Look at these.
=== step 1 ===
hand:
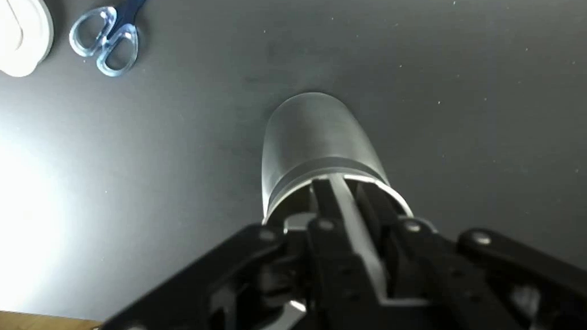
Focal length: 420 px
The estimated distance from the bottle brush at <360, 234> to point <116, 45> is 14 in.
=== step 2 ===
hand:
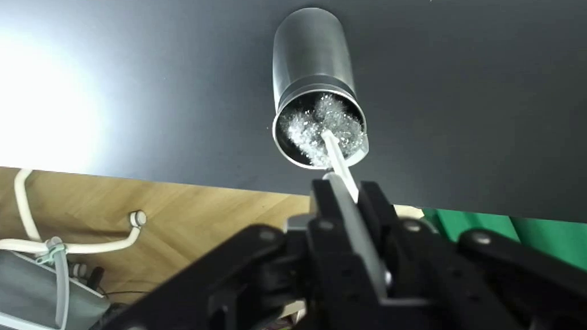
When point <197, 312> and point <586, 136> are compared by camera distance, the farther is point <586, 136>.
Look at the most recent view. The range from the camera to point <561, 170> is 27 in.
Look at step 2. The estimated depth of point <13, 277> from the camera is 51 in.
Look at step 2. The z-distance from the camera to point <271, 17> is 21 in.
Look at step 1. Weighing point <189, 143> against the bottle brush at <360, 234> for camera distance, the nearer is the bottle brush at <360, 234>.
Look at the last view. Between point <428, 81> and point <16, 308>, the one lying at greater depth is point <16, 308>.
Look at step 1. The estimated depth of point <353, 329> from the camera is 3 in.
